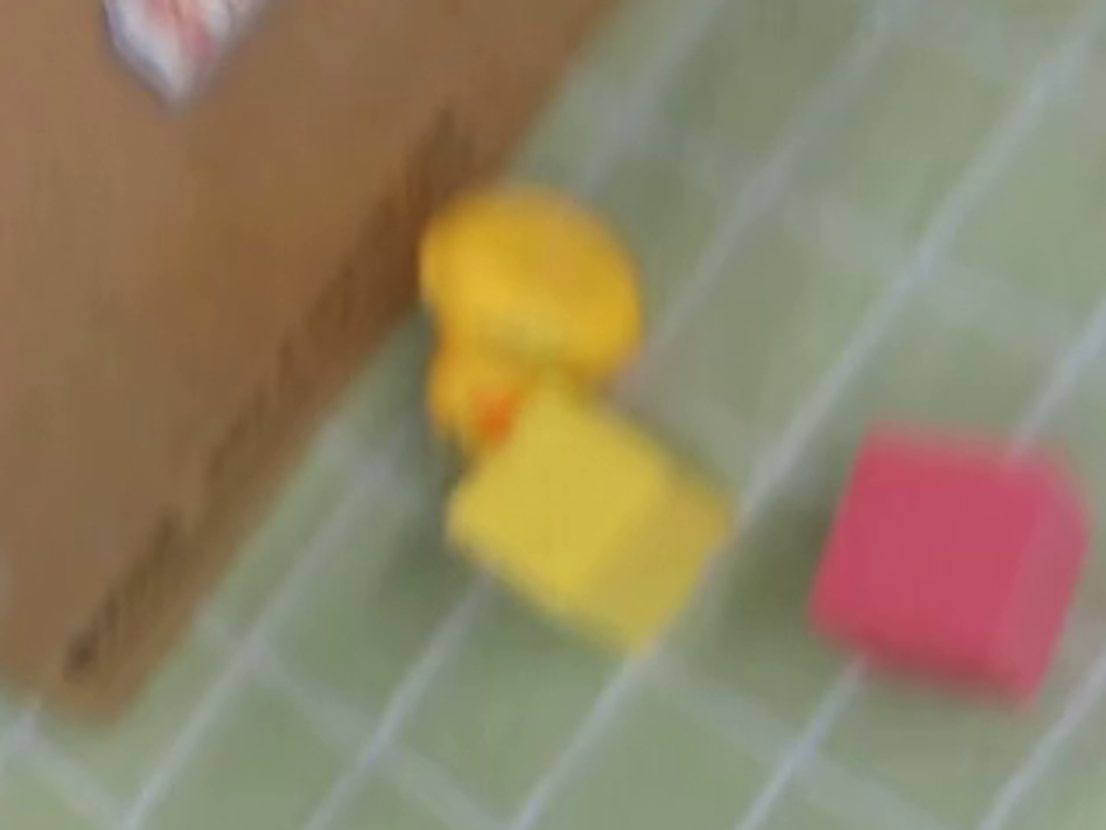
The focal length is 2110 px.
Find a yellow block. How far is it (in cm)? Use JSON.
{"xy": [582, 516], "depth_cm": 41.0}
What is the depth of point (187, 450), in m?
0.45
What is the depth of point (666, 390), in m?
0.45
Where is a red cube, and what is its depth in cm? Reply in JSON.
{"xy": [957, 544], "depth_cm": 37.7}
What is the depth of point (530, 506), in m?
0.41
